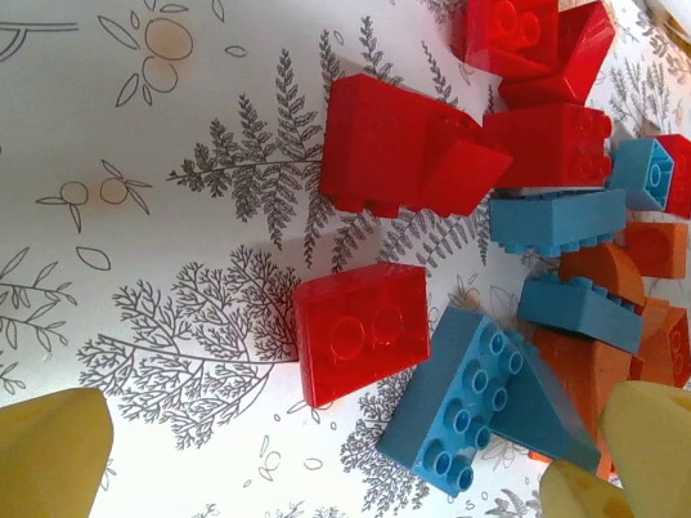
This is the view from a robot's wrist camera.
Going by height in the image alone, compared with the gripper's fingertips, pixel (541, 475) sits lower.
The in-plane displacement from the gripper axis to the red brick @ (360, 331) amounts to 0.2 cm right and 2.4 cm down.
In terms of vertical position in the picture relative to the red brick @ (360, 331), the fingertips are further down.
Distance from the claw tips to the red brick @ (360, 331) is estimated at 5.9 cm.
